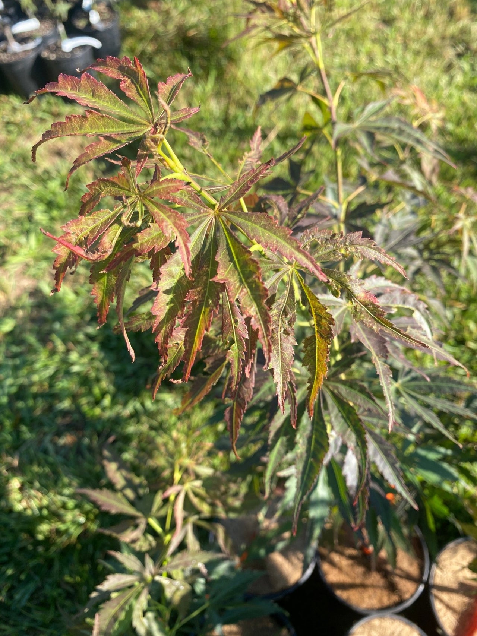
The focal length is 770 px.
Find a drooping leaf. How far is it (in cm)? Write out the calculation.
Location: (200, 303)
Edges: (185, 380), (214, 224)
Span in the image = sqrt((214 - 185)^2 + (380 - 224)^2) = 159 px
Physical span: about 8.8 cm
Distance = focal length * physical span / span in the image = 770 * 8.8 / 159 = 42.6 cm
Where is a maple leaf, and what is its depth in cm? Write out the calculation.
Location: (113, 108)
Edges: (33, 147), (190, 74)
Span in the image = sqrt((190 - 33)^2 + (147 - 74)^2) = 173 px
Physical span: about 9.8 cm
Distance = focal length * physical span / span in the image = 770 * 9.8 / 173 = 43.6 cm
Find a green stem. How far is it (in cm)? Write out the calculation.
Location: (184, 175)
Edges: (158, 147), (215, 206)
Span in the image = sqrt((215 - 158)^2 + (206 - 147)^2) = 82 px
Physical span: about 4.7 cm
Distance = focal length * physical span / span in the image = 770 * 4.7 / 82 = 44.1 cm
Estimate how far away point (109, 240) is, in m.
0.433
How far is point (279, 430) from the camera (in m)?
0.566
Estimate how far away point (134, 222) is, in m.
0.424
